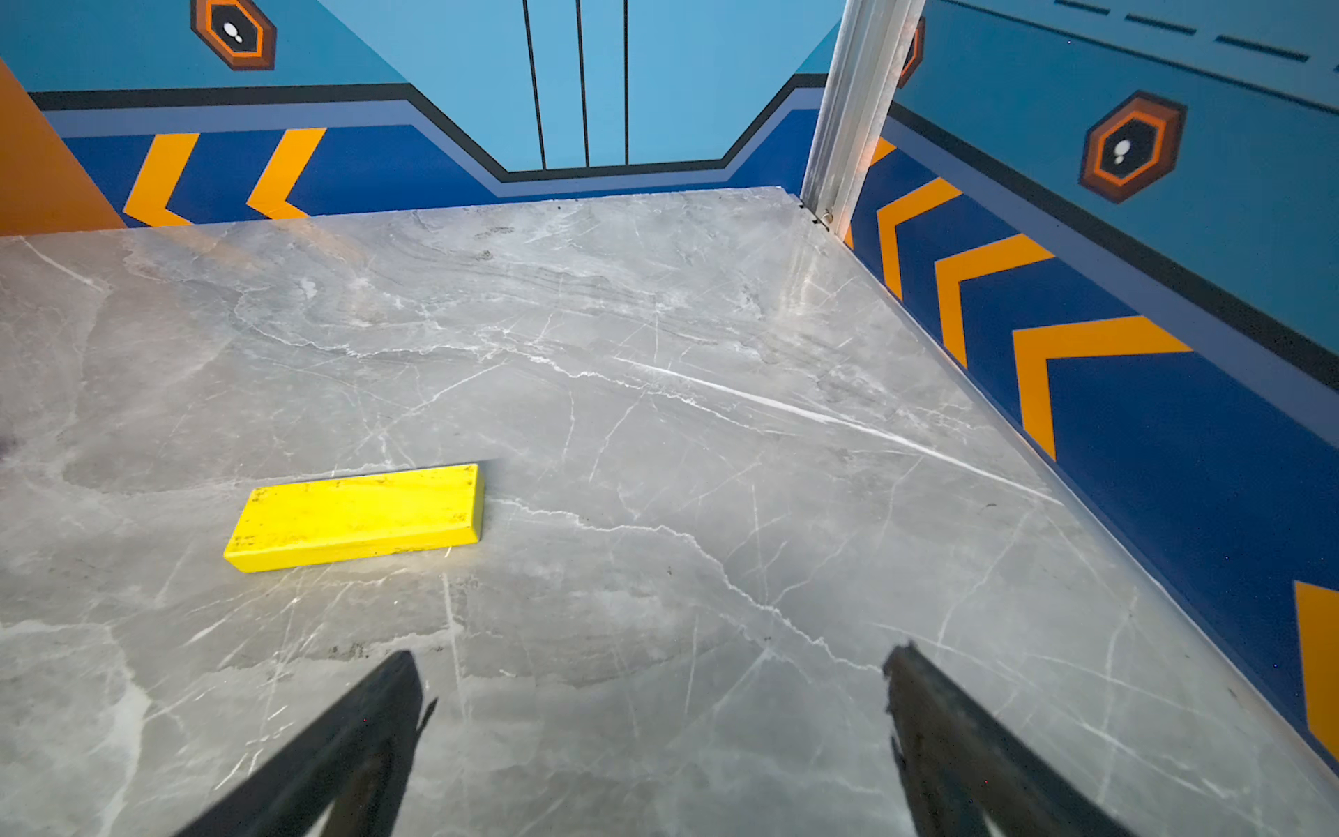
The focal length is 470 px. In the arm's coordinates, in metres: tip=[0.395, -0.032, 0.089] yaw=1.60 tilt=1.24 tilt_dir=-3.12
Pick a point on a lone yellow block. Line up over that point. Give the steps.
Lone yellow block: pixel (356, 519)
Where the gripper would land: (649, 762)
Gap right in the image ≈ -0.119 m
Gap up in the image ≈ 0.070 m
Image right, in the arm's axes = (cos(yaw), sin(yaw)) = (cos(1.60), sin(1.60)) = (-0.029, 1.000)
Image up, in the arm's axes = (-sin(yaw), cos(yaw)) = (-1.000, -0.029)
Move = gap right * image right + gap up * image up = -0.119 * (-0.029, 1.000) + 0.070 * (-1.000, -0.029) = (-0.067, -0.121) m
Goal = tip + move = (0.395, -0.032) + (-0.067, -0.121) = (0.328, -0.153) m
Distance to move = sqrt((-0.067)^2 + (-0.121)^2) = 0.138 m
Already lined up (within 0.02 m)? 0.138 >= 0.02, so no
